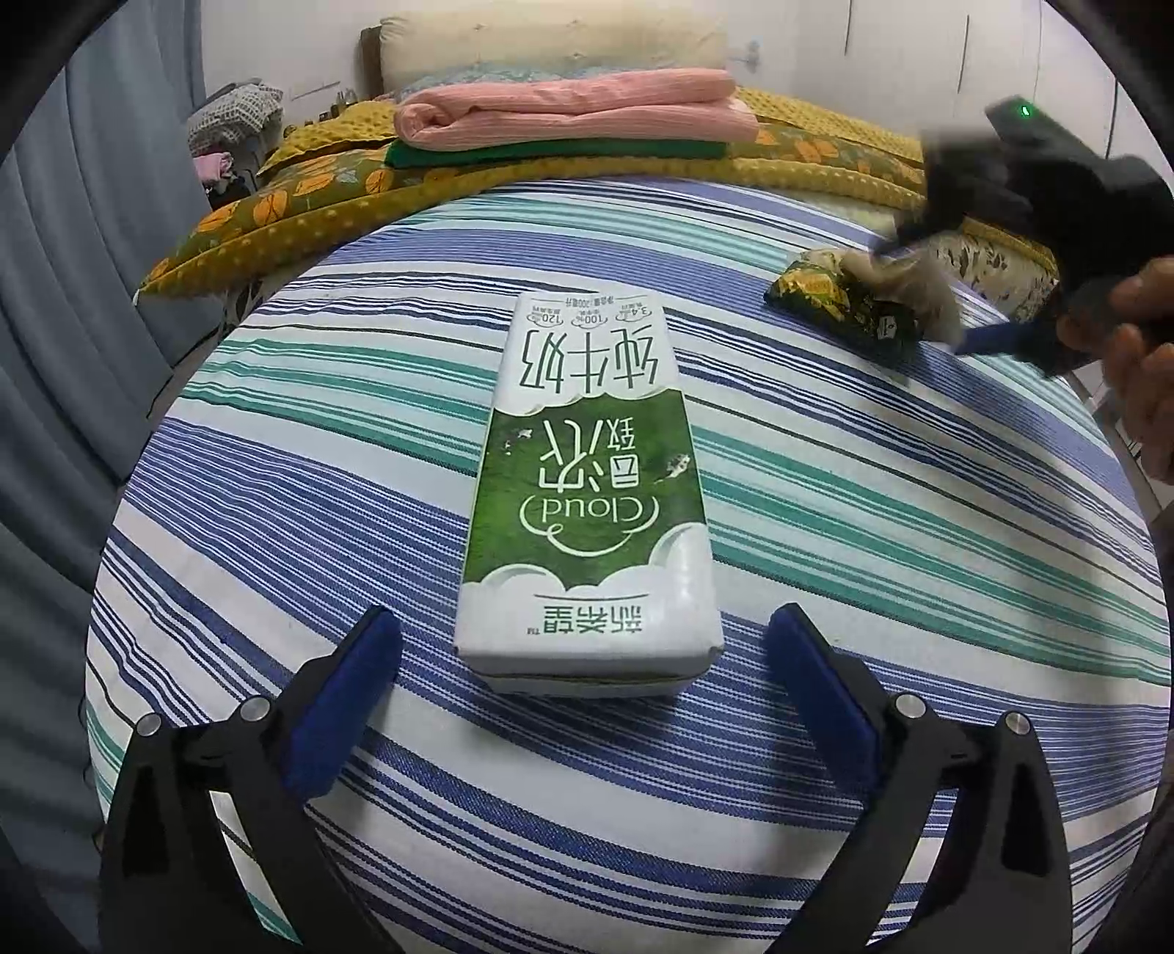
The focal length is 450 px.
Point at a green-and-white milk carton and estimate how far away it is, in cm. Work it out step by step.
Position in the image: (588, 478)
Edges: (475, 495), (701, 486)
Apparent size = √((701 − 475)² + (495 − 486)²) = 226 px
Actual size ≈ 4.7 cm
Depth = focal length × actual size ÷ apparent size = 450 × 4.7 ÷ 226 = 9.4 cm
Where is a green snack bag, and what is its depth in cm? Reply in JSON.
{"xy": [822, 290], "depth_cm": 19.5}
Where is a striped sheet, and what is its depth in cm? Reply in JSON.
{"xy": [294, 514], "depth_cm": 13.4}
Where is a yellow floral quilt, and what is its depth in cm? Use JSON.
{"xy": [294, 199], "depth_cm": 25.9}
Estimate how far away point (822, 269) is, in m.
0.203
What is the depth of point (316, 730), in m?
0.065
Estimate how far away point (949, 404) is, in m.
0.173
